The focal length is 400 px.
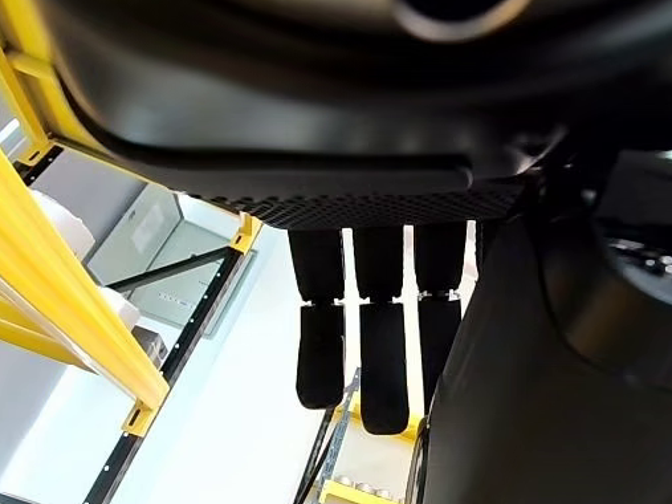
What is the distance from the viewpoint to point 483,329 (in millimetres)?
67

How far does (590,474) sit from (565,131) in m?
0.052

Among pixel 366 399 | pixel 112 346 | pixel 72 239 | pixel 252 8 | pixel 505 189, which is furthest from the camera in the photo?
pixel 112 346

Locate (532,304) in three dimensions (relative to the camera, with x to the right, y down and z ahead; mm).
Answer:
(29, 8, 56)

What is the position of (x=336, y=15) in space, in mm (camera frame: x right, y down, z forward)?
(0, -26, 45)

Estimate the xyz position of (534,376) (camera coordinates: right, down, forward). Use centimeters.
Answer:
(3.0, 1.9, 5.7)

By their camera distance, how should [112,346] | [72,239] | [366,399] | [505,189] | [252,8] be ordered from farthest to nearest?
[112,346]
[72,239]
[366,399]
[505,189]
[252,8]

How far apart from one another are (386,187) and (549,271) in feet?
0.096

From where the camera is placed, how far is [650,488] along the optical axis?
0.171 ft

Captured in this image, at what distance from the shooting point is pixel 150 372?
68.1cm

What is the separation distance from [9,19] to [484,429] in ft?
3.635

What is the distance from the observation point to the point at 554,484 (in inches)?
2.36

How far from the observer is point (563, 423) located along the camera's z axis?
0.056m

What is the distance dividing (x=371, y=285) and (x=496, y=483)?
0.281 ft

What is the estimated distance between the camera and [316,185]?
68 mm

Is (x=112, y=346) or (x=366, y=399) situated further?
(x=112, y=346)

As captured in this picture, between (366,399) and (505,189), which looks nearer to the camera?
(505,189)

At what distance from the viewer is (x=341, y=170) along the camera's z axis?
64 mm

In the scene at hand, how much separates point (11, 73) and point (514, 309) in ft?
3.774

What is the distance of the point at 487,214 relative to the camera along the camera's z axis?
0.261ft

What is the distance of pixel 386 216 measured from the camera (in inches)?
3.71

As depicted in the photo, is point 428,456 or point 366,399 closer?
point 428,456
